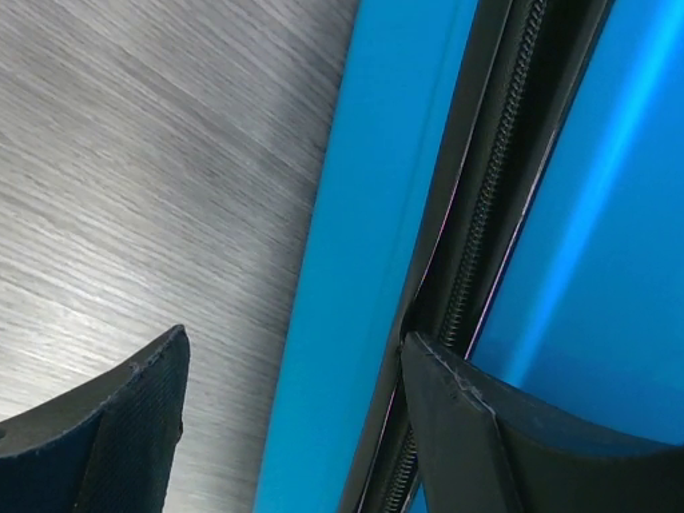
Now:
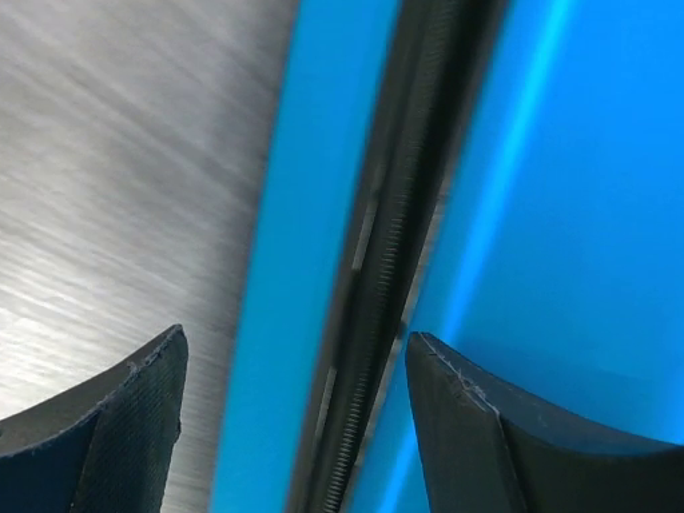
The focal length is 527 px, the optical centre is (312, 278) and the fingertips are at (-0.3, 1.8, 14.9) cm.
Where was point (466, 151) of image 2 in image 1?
[554, 161]
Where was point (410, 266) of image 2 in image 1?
[487, 280]
